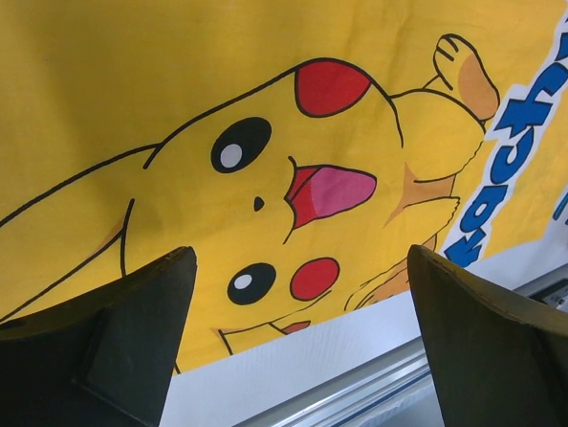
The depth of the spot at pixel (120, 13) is 11.3 cm.
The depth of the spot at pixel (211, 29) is 12.8 cm.
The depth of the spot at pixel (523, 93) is 23.2 cm.
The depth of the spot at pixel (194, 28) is 12.5 cm.
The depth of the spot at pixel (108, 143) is 13.3 cm.
